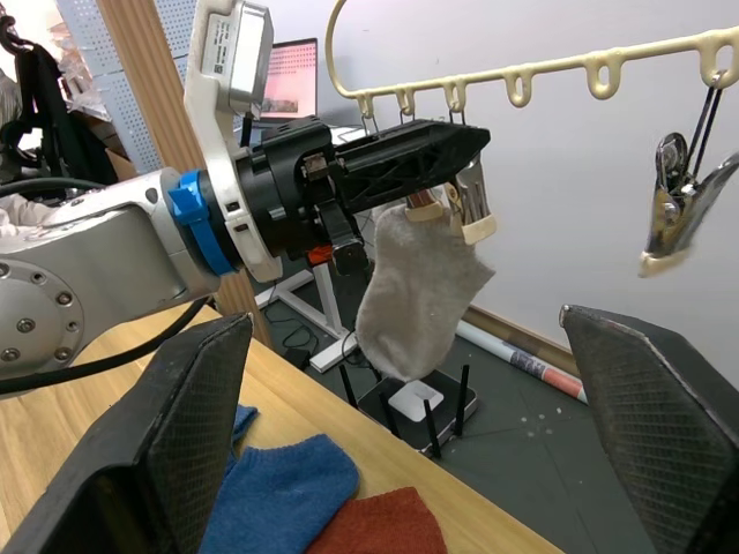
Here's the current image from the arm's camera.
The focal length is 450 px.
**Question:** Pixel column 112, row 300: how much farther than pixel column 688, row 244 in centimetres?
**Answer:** 2.6 cm

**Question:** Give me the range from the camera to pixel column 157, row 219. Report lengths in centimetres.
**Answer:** 18.2 cm

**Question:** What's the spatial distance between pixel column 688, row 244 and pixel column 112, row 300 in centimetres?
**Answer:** 22.5 cm

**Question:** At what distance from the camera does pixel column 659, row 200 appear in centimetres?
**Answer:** 15.2 cm

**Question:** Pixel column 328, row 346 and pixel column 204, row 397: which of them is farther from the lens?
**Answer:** pixel column 328, row 346

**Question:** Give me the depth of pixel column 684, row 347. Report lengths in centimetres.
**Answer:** 7.5 cm

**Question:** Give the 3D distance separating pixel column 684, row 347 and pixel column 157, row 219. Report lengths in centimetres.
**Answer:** 17.9 cm

